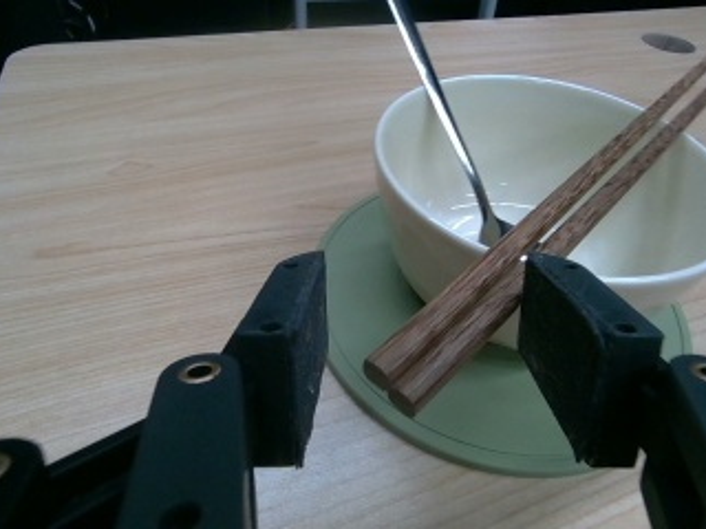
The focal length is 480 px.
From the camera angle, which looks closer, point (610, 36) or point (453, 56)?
point (453, 56)

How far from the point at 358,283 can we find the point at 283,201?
0.228ft

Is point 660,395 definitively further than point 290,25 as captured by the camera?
No

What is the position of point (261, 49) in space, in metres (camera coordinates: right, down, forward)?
(-0.071, -0.167, 0.375)

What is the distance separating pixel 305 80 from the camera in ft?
1.121

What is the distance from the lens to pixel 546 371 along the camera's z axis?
8.7cm

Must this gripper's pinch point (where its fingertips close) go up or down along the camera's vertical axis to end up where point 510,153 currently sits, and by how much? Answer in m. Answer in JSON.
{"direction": "up", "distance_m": 0.058}

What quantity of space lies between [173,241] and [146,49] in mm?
218

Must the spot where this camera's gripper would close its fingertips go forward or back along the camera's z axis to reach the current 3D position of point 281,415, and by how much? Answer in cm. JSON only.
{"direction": "back", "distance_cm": 3.7}

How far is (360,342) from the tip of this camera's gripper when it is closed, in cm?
7.2

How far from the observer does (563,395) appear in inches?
3.17

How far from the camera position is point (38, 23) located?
99.3 centimetres

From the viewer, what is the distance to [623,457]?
2.92 inches

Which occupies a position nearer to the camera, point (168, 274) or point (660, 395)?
point (660, 395)

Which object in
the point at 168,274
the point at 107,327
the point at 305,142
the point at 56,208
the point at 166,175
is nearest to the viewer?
the point at 107,327

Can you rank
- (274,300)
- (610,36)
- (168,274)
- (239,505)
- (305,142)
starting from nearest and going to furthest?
1. (239,505)
2. (274,300)
3. (168,274)
4. (305,142)
5. (610,36)

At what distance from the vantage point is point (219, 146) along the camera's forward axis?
0.909ft

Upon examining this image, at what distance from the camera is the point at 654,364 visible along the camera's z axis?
0.225ft

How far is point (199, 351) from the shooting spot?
0.181 metres

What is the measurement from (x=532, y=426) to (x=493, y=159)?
0.115m

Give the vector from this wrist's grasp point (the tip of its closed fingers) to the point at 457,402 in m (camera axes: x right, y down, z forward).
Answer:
(0.021, 0.041, 0.053)

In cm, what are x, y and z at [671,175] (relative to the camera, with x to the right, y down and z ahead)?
(12.0, -3.4, 17.3)

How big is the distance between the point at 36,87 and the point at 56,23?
0.910 meters

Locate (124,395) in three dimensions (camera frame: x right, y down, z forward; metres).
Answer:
(-0.078, 0.045, 0.168)

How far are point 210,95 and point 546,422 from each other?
0.915 ft

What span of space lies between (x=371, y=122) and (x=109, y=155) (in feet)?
0.502

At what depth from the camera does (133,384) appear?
6.73 inches
